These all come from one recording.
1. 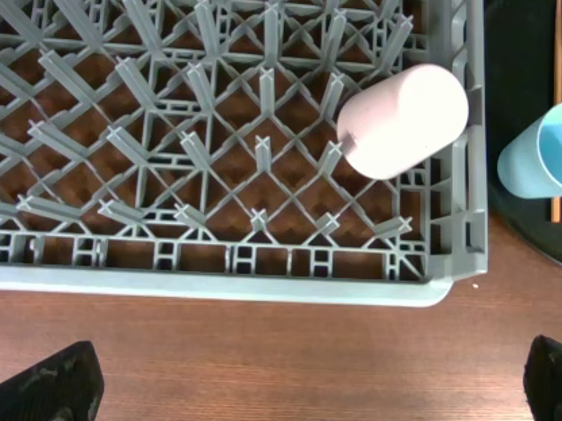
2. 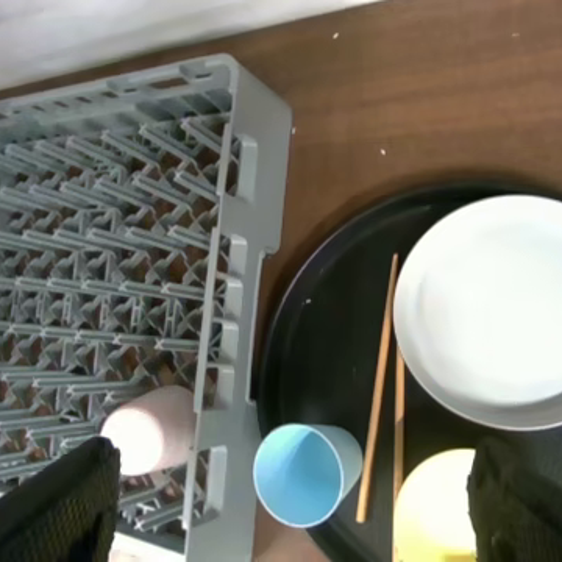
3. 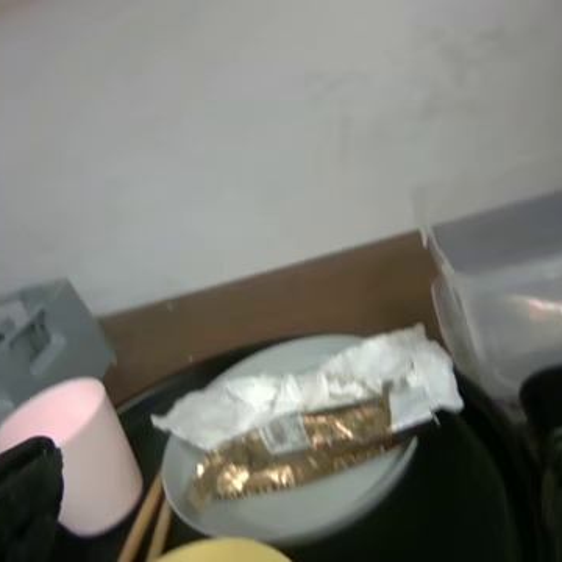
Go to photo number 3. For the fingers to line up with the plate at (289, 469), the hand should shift 0.8 centimeters left.
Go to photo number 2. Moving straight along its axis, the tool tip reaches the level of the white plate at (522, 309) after 29.7 centimeters.
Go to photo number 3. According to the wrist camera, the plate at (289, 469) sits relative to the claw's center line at 16.6 centimeters down.
